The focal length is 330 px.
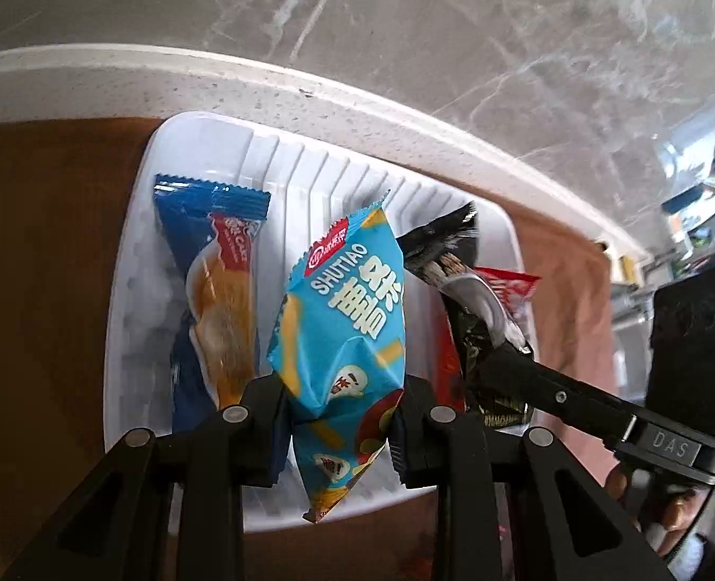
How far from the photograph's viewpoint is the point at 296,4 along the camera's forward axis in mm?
102

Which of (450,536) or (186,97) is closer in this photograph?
(450,536)

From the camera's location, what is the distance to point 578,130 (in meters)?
0.20

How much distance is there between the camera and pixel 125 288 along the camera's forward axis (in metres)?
0.10

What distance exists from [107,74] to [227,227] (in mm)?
106

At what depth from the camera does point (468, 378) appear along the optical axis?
14.6 cm

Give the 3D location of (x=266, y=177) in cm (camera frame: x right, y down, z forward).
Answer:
(-5.2, -6.4, 17.6)

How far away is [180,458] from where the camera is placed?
0.06 metres

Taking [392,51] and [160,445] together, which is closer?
[160,445]

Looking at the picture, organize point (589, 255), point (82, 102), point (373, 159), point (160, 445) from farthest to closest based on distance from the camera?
point (589, 255), point (373, 159), point (82, 102), point (160, 445)

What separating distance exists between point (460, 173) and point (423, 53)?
113mm

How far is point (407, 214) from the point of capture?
0.23m

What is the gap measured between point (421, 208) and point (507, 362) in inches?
5.29

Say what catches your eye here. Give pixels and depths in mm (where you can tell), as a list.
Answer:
- brown tabletop [18,274]
- light blue Shutiao snack packet [342,331]: 80 mm
- white ribbed tray [199,140]: 139 mm
- black packet [464,290]: 142 mm
- dark blue packet [221,300]: 115 mm

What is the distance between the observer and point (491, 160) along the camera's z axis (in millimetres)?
229

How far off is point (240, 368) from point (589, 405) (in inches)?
5.59

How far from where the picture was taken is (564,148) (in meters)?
0.23

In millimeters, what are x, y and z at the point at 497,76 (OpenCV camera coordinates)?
(87, -127, 155)
